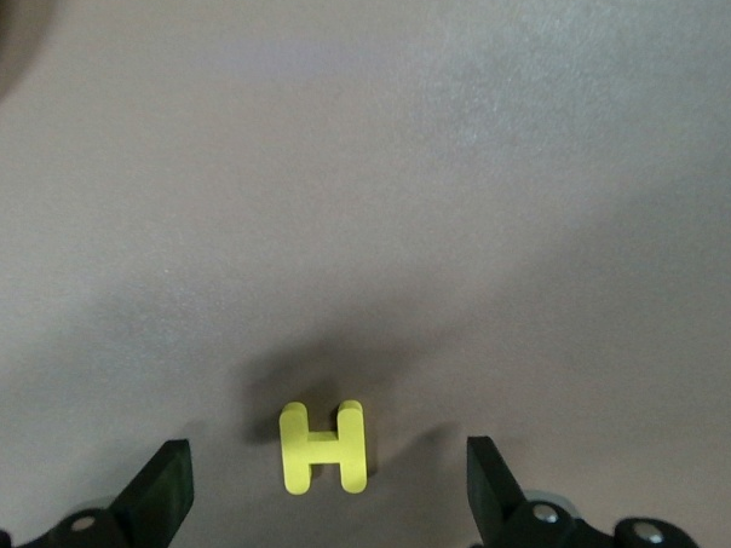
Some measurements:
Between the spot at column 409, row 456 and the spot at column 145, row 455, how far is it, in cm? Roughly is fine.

10 cm.

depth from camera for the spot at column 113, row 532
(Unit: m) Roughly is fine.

0.10 m.

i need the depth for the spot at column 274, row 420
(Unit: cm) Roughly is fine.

17 cm.

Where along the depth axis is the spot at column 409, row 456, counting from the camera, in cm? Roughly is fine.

17 cm.

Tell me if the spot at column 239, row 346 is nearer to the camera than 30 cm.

Yes.

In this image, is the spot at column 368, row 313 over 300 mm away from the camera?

No.

